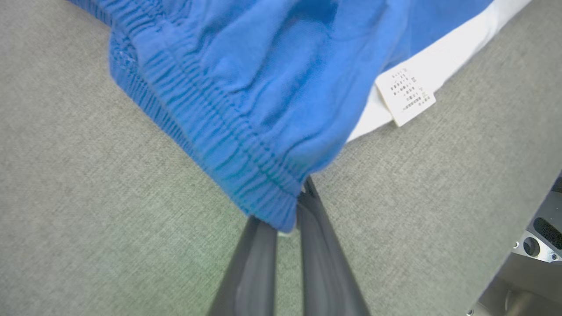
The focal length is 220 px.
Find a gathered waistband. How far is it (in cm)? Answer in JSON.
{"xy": [210, 131], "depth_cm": 8.5}
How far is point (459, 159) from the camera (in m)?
0.108
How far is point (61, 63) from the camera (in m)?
0.119
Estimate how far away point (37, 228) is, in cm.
10.5
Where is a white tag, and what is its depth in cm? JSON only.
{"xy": [406, 94], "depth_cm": 10.5}
